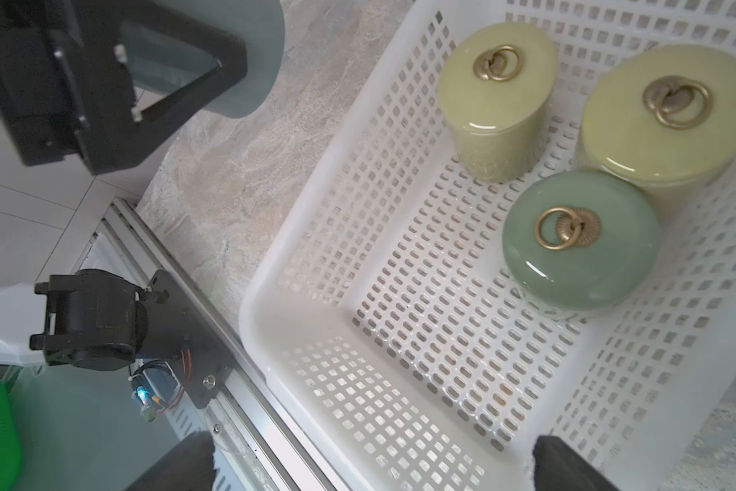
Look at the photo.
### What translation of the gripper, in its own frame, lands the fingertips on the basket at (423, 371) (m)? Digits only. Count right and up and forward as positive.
(0.045, -0.141, 0.170)

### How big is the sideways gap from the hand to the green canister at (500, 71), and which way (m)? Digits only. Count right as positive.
0.085

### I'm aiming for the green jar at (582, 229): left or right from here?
right

